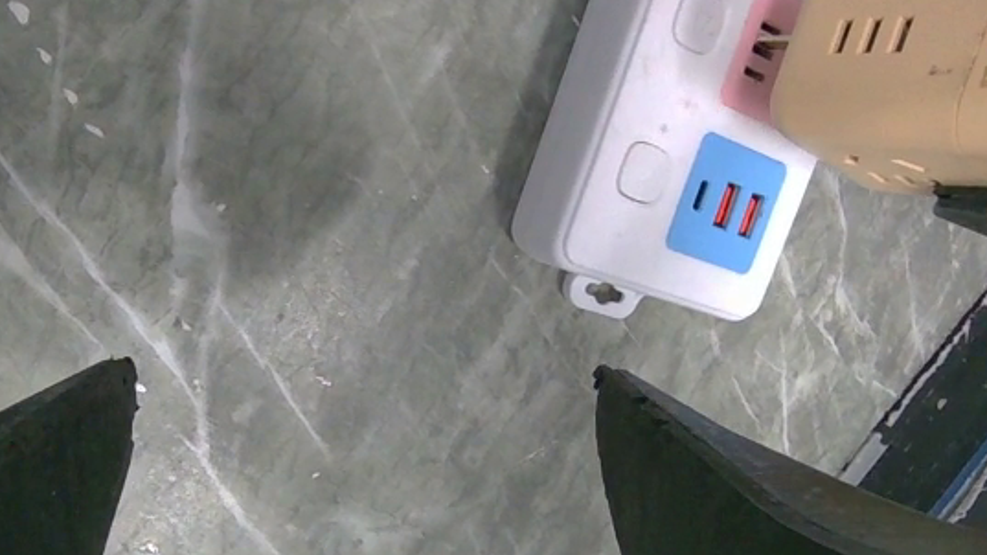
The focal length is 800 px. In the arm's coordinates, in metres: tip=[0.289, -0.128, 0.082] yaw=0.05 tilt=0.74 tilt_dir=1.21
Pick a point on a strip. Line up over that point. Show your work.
Strip: at (647, 118)
Where the gripper would land: (280, 295)
Error right in the picture ≈ 0.092 m
Error up in the picture ≈ 0.048 m
Picture right, in the arm's axes = (cos(yaw), sin(yaw)) = (cos(0.05), sin(0.05)) = (0.999, 0.050)
Picture up, in the arm's axes = (-sin(yaw), cos(yaw)) = (-0.050, 0.999)
Move = error right × picture right + error up × picture up = 0.092 × (0.999, 0.050) + 0.048 × (-0.050, 0.999) = (0.090, 0.053) m
Goal = tip + move = (0.289, -0.128) + (0.090, 0.053) = (0.379, -0.075) m
Distance to move = √(0.090² + 0.053²) = 0.104 m
Lined up before the move (within 0.02 m)? 0.104 ≥ 0.02, so no
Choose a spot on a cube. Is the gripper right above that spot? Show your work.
Cube: at (986, 26)
Where the gripper would land: (280, 295)
Error right in the picture ≈ 0.117 m
Error up in the picture ≈ 0.067 m
Picture right, in the arm's axes = (cos(yaw), sin(yaw)) = (cos(0.05), sin(0.05)) = (0.999, 0.050)
Picture up, in the arm's axes = (-sin(yaw), cos(yaw)) = (-0.050, 0.999)
Move = error right × picture right + error up × picture up = 0.117 × (0.999, 0.050) + 0.067 × (-0.050, 0.999) = (0.114, 0.073) m
Goal = tip + move = (0.289, -0.128) + (0.114, 0.073) = (0.403, -0.055) m
Distance to move = √(0.114² + 0.073²) = 0.135 m
Lined up (within 0.02 m)? 0.135 ≥ 0.02, so no
